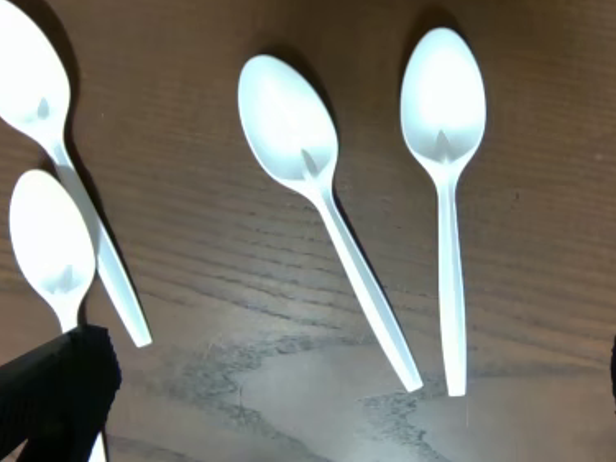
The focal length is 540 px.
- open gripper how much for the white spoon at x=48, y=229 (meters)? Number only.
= 0.036
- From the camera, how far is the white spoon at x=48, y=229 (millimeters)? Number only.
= 236
